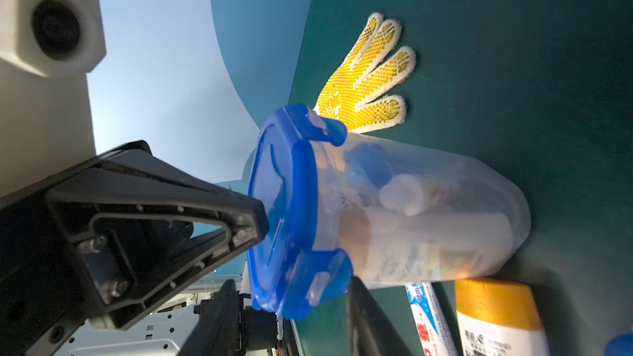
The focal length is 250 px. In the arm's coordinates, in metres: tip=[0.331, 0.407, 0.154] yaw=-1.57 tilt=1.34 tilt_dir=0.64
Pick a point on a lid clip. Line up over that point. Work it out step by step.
Lid clip: pixel (319, 284)
Spot straight below the gripper: (304, 296)
Gap right in the picture ~ 0.006 m
Gap up in the picture ~ 0.004 m
Picture right, in the arm's axes = (cos(yaw), sin(yaw)) = (cos(-1.57), sin(-1.57)) = (0.001, -1.000)
Picture up, in the arm's axes = (-sin(yaw), cos(yaw)) = (1.000, 0.001)
Move = gap right * picture right + gap up * picture up = 0.006 * (0.001, -1.000) + 0.004 * (1.000, 0.001) = (0.004, -0.006) m
Goal = tip + move = (0.331, 0.407) + (0.004, -0.006) = (0.335, 0.401) m
Length of the move = sqrt(0.004**2 + (-0.006)**2) = 0.007 m
Lined up already (within 0.02 m)? 0.007 < 0.02, so yes
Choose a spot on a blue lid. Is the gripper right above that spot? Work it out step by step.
Blue lid: pixel (276, 182)
Spot straight below the gripper: (304, 296)
Gap right in the picture ~ -0.002 m
Gap up in the picture ~ 0.042 m
Picture right, in the arm's axes = (cos(yaw), sin(yaw)) = (cos(-1.57), sin(-1.57)) = (0.001, -1.000)
Picture up, in the arm's axes = (-sin(yaw), cos(yaw)) = (1.000, 0.001)
Move = gap right * picture right + gap up * picture up = -0.002 * (0.001, -1.000) + 0.042 * (1.000, 0.001) = (0.042, 0.002) m
Goal = tip + move = (0.331, 0.407) + (0.042, 0.002) = (0.373, 0.409) m
Length of the move = sqrt(0.042**2 + 0.002**2) = 0.042 m
Lined up (within 0.02 m)? 0.042 >= 0.02, so no
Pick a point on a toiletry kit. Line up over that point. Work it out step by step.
Toiletry kit: pixel (402, 194)
Spot straight below the gripper: (304, 296)
Gap right in the picture ~ 0.013 m
Gap up in the picture ~ 0.039 m
Picture right, in the arm's axes = (cos(yaw), sin(yaw)) = (cos(-1.57), sin(-1.57)) = (0.001, -1.000)
Picture up, in the arm's axes = (-sin(yaw), cos(yaw)) = (1.000, 0.001)
Move = gap right * picture right + gap up * picture up = 0.013 * (0.001, -1.000) + 0.039 * (1.000, 0.001) = (0.039, -0.013) m
Goal = tip + move = (0.331, 0.407) + (0.039, -0.013) = (0.370, 0.394) m
Length of the move = sqrt(0.039**2 + (-0.013)**2) = 0.041 m
Lined up already (within 0.02 m)? 0.041 >= 0.02, so no
